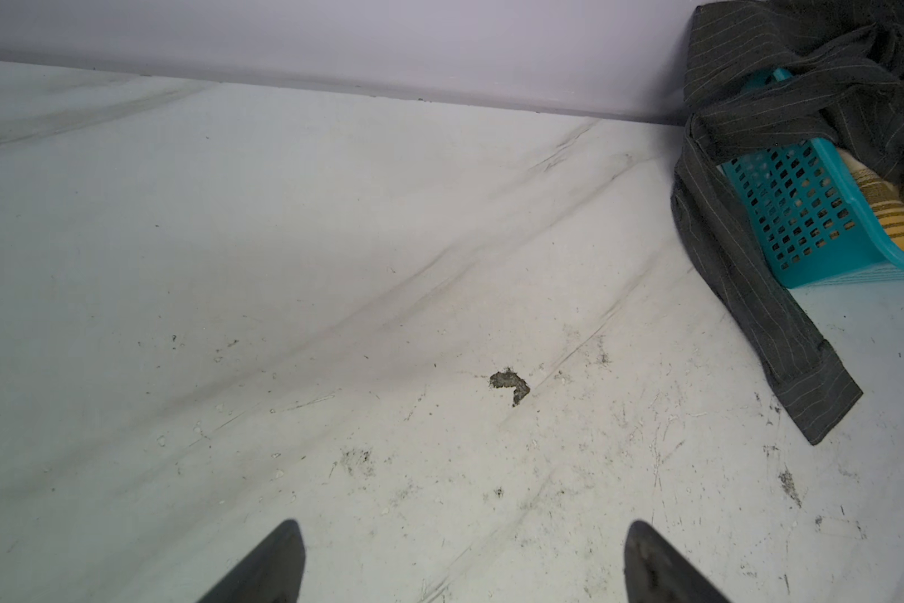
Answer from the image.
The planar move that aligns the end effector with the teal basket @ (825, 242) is 13 inches right and 0 inches up.
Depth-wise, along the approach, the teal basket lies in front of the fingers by 11 inches.
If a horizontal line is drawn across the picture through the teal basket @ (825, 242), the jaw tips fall below it.
